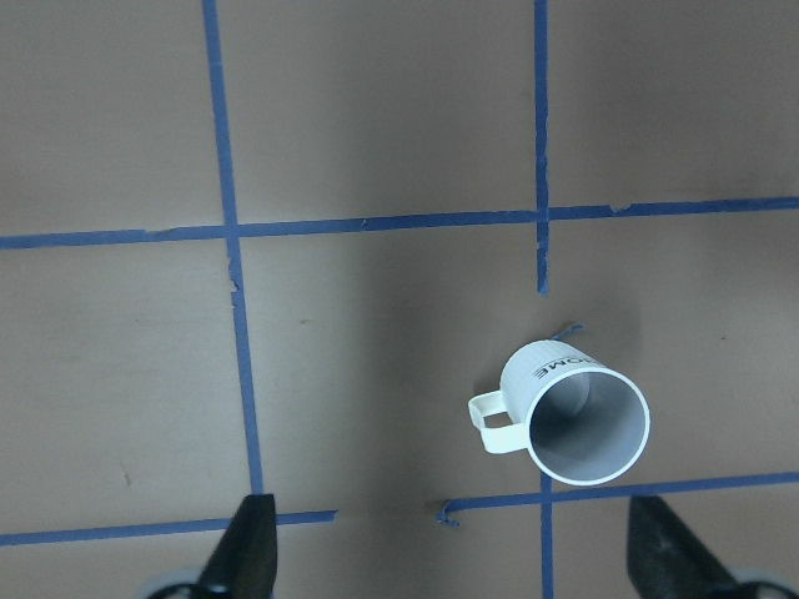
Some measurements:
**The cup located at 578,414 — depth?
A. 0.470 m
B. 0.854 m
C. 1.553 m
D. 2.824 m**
A.

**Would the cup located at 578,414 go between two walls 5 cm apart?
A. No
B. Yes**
A.

